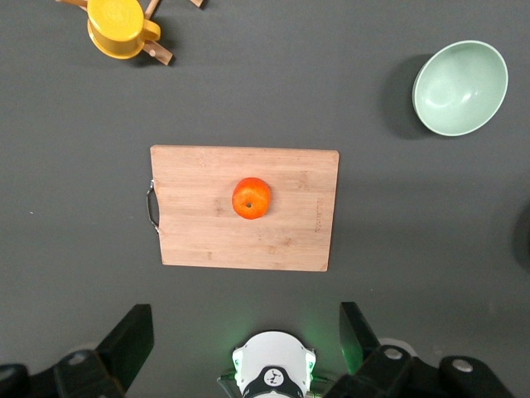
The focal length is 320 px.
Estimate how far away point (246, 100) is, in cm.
54.2
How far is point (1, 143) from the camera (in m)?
0.58
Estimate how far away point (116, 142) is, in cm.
57.3
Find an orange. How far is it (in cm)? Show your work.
Pixel: (251, 196)
Edges: (251, 177), (251, 219)
Apparent size = 219 − 177 = 42 px
Real size ≈ 7.2 cm
Depth = focal length × real size / apparent size = 320 × 7.2 / 42 = 54.9 cm
